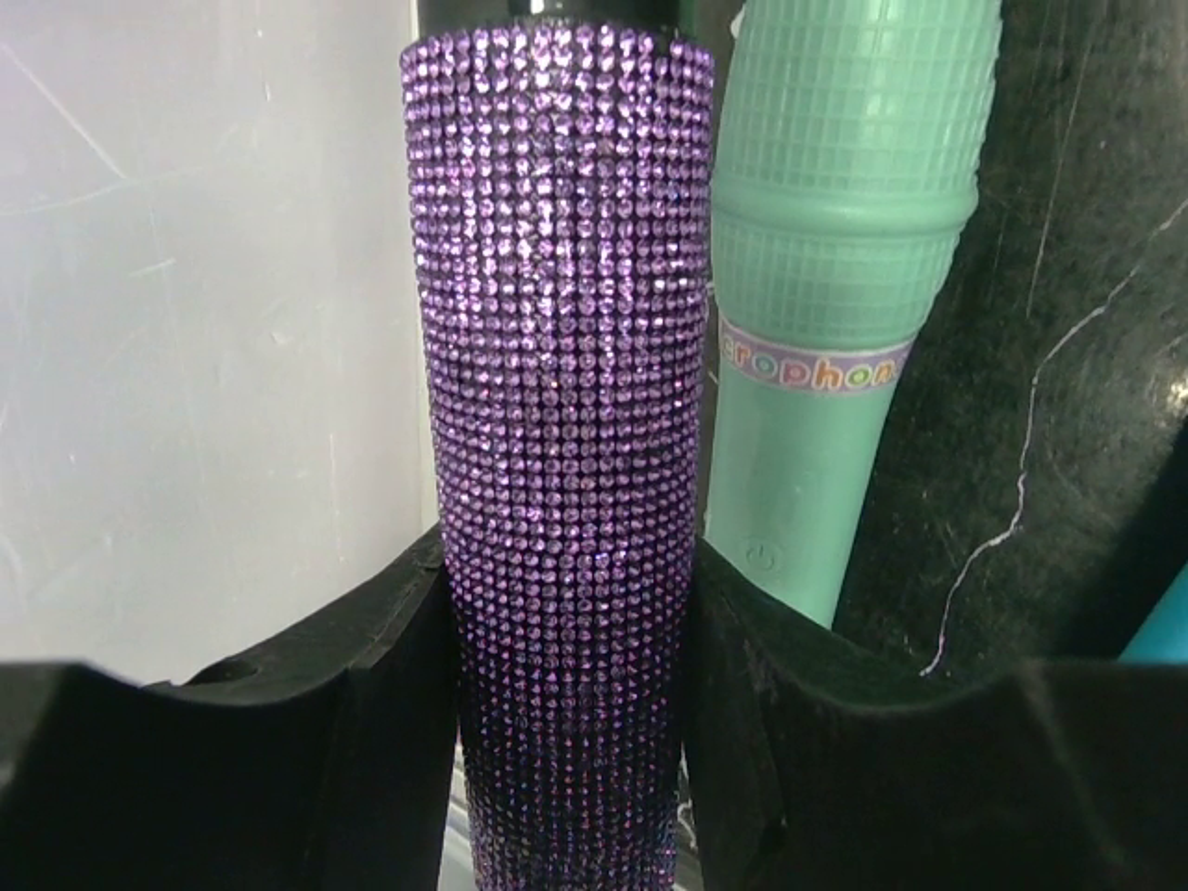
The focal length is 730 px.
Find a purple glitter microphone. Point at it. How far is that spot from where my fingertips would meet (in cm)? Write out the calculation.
Where the fingertips would meet: at (571, 540), depth ≈ 14.9 cm
Purple glitter microphone: at (559, 121), depth ≈ 7.8 cm
Ahead = object depth - fingertip depth = 7.8 - 14.9 = -7.1 cm
Right of the fingertips ≈ 0.0 cm
Down from the fingertips ≈ -5.4 cm
Straight-line distance = sqrt(ahead^2 + right^2 + down^2) = sqrt((-7.1)^2 + 0.0^2 + (-5.4)^2) = 8.9 cm
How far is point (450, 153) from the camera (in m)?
0.08
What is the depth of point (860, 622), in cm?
19.1
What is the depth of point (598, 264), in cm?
8.4
